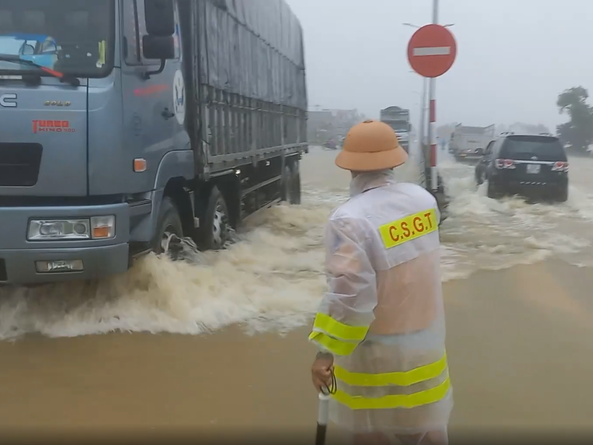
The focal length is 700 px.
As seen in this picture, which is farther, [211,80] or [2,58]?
[211,80]

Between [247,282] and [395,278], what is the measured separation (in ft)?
14.3

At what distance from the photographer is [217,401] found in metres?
4.17

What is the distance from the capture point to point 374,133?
272 centimetres

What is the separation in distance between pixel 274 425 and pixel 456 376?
55.2 inches

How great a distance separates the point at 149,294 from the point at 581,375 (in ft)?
10.9

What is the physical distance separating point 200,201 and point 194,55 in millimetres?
1620

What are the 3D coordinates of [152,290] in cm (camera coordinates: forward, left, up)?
(576, 119, -56)

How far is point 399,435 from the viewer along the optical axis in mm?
2674

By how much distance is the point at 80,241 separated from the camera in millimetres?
4818

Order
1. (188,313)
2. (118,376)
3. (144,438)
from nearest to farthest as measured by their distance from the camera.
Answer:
1. (144,438)
2. (118,376)
3. (188,313)

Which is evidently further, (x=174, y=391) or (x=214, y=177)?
(x=214, y=177)

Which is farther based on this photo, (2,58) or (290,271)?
(290,271)

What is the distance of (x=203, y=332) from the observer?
17.8 ft

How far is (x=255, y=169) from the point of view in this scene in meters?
10.1

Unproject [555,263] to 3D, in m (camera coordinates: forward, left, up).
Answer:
(8.62, -3.18, -0.50)

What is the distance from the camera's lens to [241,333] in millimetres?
5453

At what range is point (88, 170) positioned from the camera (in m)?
4.80

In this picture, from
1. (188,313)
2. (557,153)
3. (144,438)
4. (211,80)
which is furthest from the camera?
(557,153)

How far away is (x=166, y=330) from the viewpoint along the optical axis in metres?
5.42

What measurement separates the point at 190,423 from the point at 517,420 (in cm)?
183

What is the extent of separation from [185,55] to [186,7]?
17.4 inches

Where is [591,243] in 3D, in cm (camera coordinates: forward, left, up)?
(1024, -430, -30)
